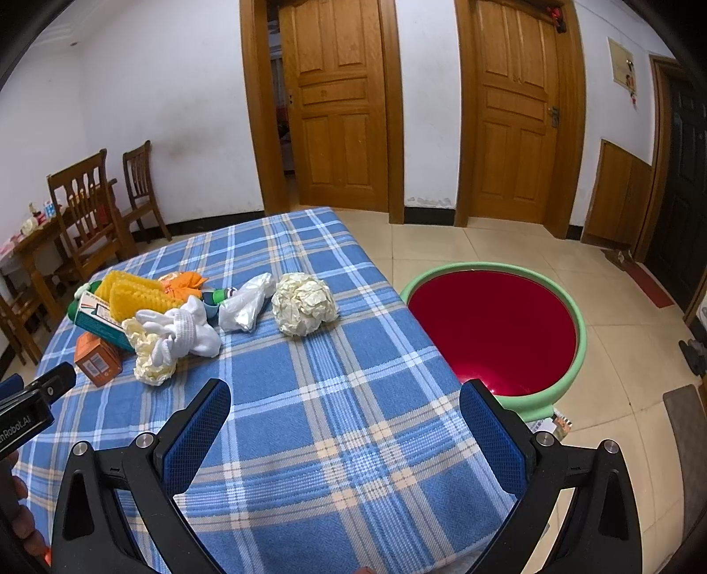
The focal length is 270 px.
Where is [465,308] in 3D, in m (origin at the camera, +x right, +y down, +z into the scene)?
(0.187, 0.010, 0.405)

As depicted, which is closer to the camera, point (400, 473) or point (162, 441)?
point (162, 441)

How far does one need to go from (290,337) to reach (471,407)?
0.584 feet

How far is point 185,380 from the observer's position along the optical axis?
0.674ft

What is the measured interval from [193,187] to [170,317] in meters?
2.067

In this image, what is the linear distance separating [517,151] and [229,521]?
224.6 cm

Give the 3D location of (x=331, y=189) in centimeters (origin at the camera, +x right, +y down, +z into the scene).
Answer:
(-12.6, -86.9, 197.8)

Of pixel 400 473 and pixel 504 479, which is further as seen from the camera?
pixel 400 473

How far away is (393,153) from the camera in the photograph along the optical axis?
1.482 m

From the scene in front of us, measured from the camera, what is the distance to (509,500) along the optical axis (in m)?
0.111

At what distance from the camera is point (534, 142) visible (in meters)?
1.389

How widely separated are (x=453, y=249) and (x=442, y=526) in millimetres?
1530

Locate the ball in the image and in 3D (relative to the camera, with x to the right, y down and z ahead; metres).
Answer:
[304,303], at (-0.035, 0.001, 0.219)

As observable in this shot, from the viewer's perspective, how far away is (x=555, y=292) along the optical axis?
0.959ft

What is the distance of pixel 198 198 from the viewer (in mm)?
1799

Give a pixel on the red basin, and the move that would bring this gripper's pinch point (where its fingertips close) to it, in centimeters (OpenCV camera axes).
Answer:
(493, 329), offset (24.3, 0.9, 28.1)

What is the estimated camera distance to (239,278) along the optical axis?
0.328 meters

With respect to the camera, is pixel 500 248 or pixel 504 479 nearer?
pixel 504 479

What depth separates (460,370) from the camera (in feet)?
1.543
